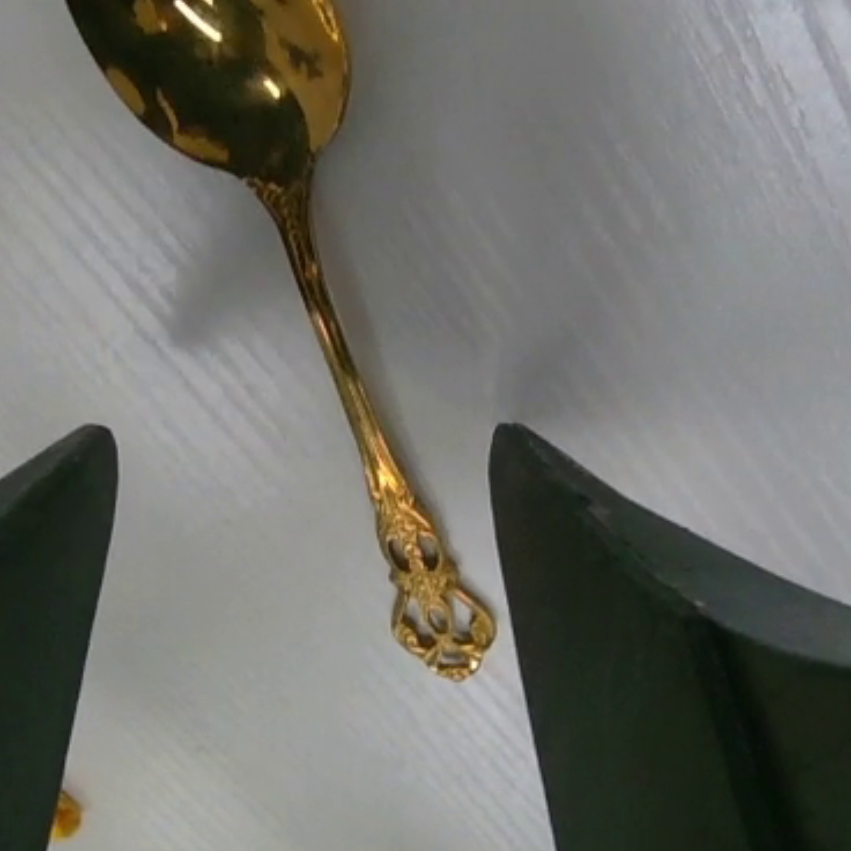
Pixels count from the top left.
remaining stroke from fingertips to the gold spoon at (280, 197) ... 0.8 inches
